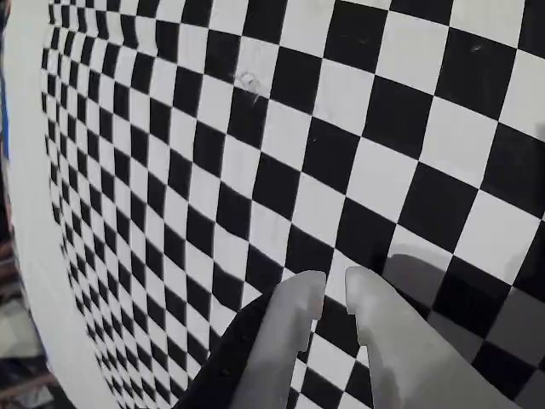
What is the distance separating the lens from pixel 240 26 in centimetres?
16.4

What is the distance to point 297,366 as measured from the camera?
0.620 feet

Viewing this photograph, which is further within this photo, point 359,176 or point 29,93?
point 29,93

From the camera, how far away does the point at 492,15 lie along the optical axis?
0.104 metres

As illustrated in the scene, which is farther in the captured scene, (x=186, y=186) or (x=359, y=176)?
(x=186, y=186)

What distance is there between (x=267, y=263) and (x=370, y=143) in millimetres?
71

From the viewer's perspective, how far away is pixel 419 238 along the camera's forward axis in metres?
0.136

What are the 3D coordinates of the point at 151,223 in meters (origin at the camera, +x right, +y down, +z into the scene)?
(-0.084, 0.012, 0.243)

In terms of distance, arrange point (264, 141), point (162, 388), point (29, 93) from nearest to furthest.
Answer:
point (264, 141)
point (162, 388)
point (29, 93)

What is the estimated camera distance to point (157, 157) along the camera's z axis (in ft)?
0.728

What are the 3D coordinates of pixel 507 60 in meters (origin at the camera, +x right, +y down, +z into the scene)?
(0.052, -0.036, 0.105)

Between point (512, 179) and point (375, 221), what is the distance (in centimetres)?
4.8

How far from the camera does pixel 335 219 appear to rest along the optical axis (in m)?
0.156

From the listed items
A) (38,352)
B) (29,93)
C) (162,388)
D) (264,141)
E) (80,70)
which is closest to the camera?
(264,141)

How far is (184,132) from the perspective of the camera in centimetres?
20.2

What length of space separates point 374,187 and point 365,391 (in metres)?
0.081

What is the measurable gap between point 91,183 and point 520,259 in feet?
0.898

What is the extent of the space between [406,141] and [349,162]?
0.072ft

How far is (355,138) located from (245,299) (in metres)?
0.095

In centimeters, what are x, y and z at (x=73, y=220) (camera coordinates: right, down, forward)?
(-18.9, 1.5, 33.7)

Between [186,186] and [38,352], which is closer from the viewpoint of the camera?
[186,186]

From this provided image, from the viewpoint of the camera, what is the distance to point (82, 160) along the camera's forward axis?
0.295 metres

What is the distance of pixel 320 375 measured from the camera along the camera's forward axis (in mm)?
181
